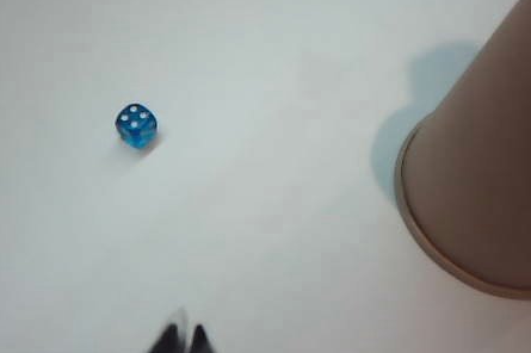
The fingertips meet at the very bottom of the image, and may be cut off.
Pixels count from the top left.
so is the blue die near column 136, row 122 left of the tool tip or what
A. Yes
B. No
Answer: A
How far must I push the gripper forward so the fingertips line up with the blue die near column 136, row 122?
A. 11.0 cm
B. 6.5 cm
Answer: A
